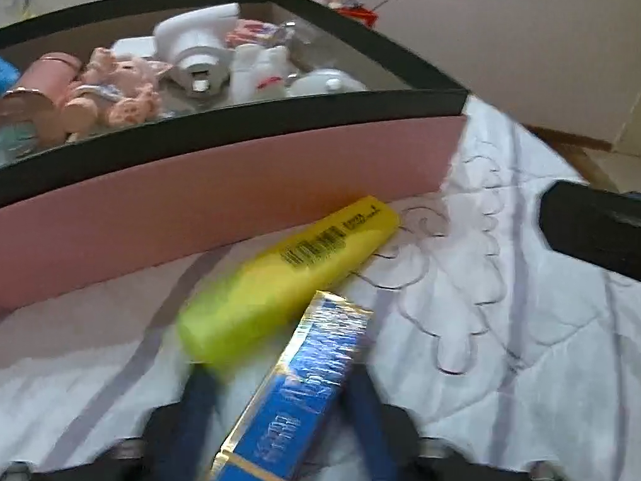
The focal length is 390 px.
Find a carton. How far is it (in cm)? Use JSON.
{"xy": [286, 422], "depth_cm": 10.2}
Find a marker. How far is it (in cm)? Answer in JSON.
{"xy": [286, 277], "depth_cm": 13.1}
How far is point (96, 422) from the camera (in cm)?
10.6
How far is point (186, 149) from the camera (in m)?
0.116
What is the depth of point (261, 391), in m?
0.107
